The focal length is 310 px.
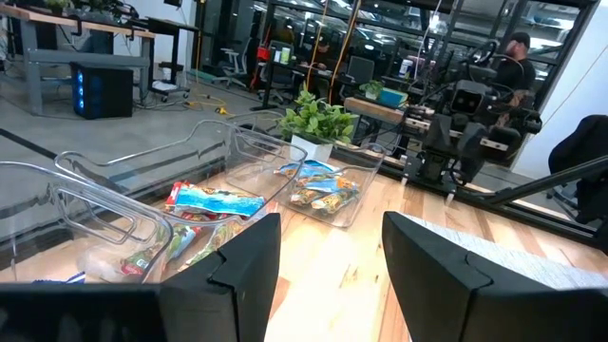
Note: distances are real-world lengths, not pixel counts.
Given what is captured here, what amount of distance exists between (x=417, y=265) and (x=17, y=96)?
4630 millimetres

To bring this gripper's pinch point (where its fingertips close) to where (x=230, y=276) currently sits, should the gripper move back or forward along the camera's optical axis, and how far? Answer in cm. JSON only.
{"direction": "back", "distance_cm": 4.7}

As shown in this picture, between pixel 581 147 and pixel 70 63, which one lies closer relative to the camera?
pixel 581 147

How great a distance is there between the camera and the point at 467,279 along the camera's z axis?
6.1 cm

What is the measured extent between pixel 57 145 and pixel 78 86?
913 millimetres

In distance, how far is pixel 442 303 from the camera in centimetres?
6.9

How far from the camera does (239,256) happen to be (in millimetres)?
72

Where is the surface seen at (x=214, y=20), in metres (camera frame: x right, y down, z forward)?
(-1.511, -2.515, 5.010)

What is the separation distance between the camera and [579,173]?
615mm

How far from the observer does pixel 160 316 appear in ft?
0.116

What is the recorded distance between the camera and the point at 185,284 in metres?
0.060

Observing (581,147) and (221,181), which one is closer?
(221,181)

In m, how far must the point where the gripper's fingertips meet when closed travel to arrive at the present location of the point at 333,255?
0.316

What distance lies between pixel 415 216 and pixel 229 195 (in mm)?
359

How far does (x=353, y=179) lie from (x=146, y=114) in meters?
3.812

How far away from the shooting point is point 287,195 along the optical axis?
51.9 centimetres

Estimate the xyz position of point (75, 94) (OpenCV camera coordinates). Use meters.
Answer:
(-2.403, -0.825, 3.166)

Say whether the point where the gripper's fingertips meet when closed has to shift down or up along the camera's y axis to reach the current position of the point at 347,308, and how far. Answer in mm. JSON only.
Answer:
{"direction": "down", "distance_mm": 124}

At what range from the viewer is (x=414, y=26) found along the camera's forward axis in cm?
410.6

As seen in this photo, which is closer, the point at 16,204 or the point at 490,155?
the point at 16,204

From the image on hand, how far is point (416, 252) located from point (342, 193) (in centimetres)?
46.5

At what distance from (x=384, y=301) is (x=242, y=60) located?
17.390 feet

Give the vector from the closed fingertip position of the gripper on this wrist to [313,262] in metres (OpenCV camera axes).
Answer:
(-0.002, 0.092, 0.276)

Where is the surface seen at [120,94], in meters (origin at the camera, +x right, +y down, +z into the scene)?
(-2.077, -0.884, 3.402)

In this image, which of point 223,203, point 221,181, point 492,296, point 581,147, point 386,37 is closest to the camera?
point 492,296

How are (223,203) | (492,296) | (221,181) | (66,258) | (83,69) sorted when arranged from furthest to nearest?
(83,69), (221,181), (223,203), (66,258), (492,296)

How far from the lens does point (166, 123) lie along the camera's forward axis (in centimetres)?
363.0
